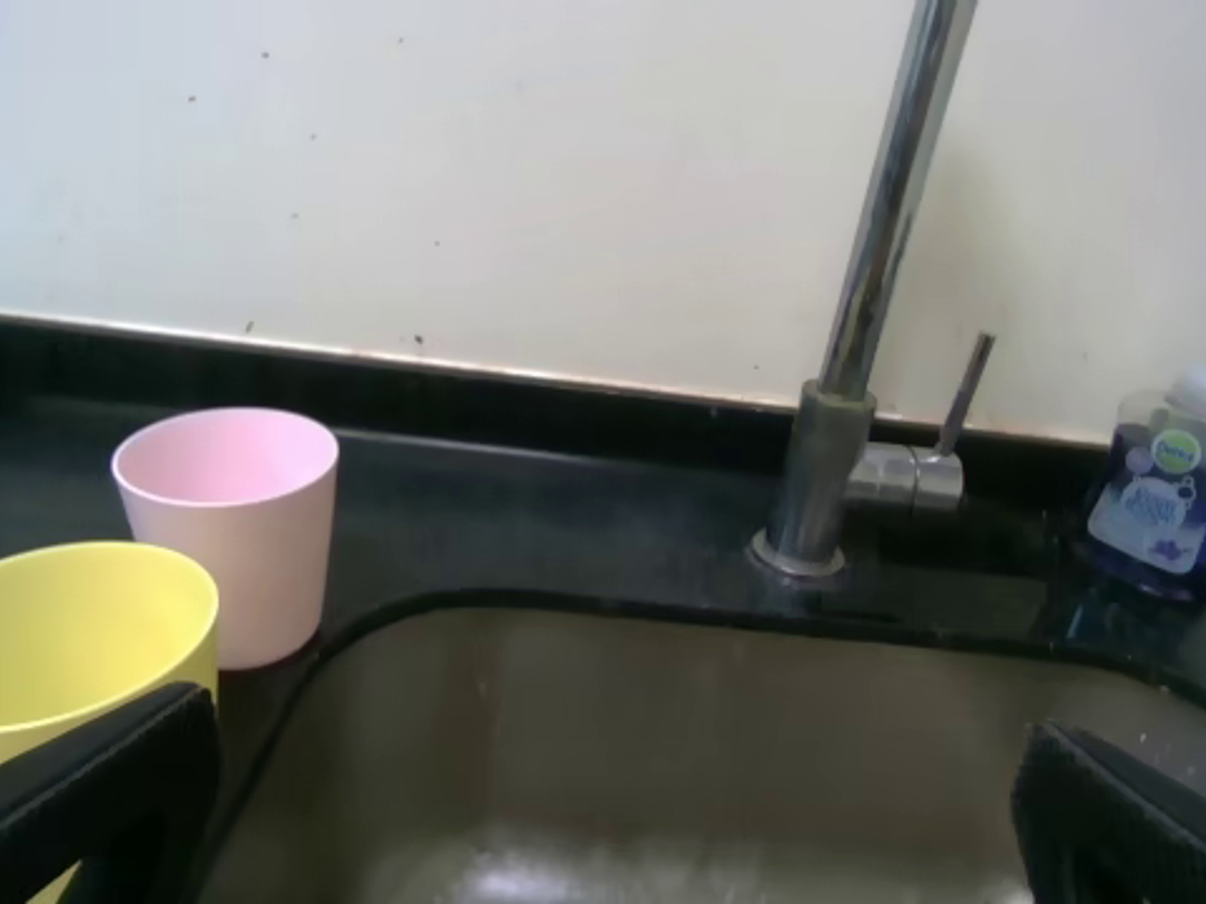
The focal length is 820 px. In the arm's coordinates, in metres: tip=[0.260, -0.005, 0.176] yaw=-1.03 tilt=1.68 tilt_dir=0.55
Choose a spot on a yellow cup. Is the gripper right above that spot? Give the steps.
Yellow cup: pixel (46, 679)
Going straight down, the gripper lands: below the image
Gap right in the image ~ -0.175 m
Gap up in the image ~ 0.105 m
Image right, in the arm's axes = (cos(yaw), sin(yaw)) = (cos(-1.03), sin(-1.03)) = (0.515, -0.857)
Image up, in the arm's axes = (-sin(yaw), cos(yaw)) = (0.857, 0.515)
Move = gap right * image right + gap up * image up = -0.175 * (0.515, -0.857) + 0.105 * (0.857, 0.515) = (0.000, 0.204) m
Goal = tip + move = (0.260, -0.005) + (0.000, 0.204) = (0.260, 0.199) m
Length of the move = sqrt(0.000**2 + 0.204**2) = 0.204 m
Lined up (within 0.02 m)? 0.204 >= 0.02, so no
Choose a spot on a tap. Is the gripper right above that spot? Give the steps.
Tap: pixel (873, 330)
Going straight down, the gripper lands: below the image
Gap right in the image ~ 0.107 m
Gap up in the image ~ 0.320 m
Image right, in the arm's axes = (cos(yaw), sin(yaw)) = (cos(-1.03), sin(-1.03)) = (0.515, -0.857)
Image up, in the arm's axes = (-sin(yaw), cos(yaw)) = (0.857, 0.515)
Move = gap right * image right + gap up * image up = 0.107 * (0.515, -0.857) + 0.320 * (0.857, 0.515) = (0.329, 0.073) m
Goal = tip + move = (0.260, -0.005) + (0.329, 0.073) = (0.589, 0.068) m
Length of the move = sqrt(0.329**2 + 0.073**2) = 0.337 m
Lined up (within 0.02 m)? 0.337 >= 0.02, so no
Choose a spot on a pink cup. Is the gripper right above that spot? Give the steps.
Pink cup: pixel (232, 526)
Going straight down, the gripper lands: below the image
Gap right in the image ~ -0.138 m
Gap up in the image ~ 0.157 m
Image right, in the arm's axes = (cos(yaw), sin(yaw)) = (cos(-1.03), sin(-1.03)) = (0.515, -0.857)
Image up, in the arm's axes = (-sin(yaw), cos(yaw)) = (0.857, 0.515)
Move = gap right * image right + gap up * image up = -0.138 * (0.515, -0.857) + 0.157 * (0.857, 0.515) = (0.063, 0.199) m
Goal = tip + move = (0.260, -0.005) + (0.063, 0.199) = (0.323, 0.194) m
Length of the move = sqrt(0.063**2 + 0.199**2) = 0.209 m
Lined up (within 0.02 m)? 0.209 >= 0.02, so no
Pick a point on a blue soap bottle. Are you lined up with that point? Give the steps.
Blue soap bottle: pixel (1179, 485)
Going straight down, the gripper lands: below the image
Gap right in the image ~ 0.288 m
Gap up in the image ~ 0.322 m
Image right, in the arm's axes = (cos(yaw), sin(yaw)) = (cos(-1.03), sin(-1.03)) = (0.515, -0.857)
Image up, in the arm's axes = (-sin(yaw), cos(yaw)) = (0.857, 0.515)
Move = gap right * image right + gap up * image up = 0.288 * (0.515, -0.857) + 0.322 * (0.857, 0.515) = (0.424, -0.081) m
Goal = tip + move = (0.260, -0.005) + (0.424, -0.081) = (0.684, -0.086) m
Length of the move = sqrt(0.424**2 + (-0.081)**2) = 0.432 m
Lined up (within 0.02 m)? 0.432 >= 0.02, so no
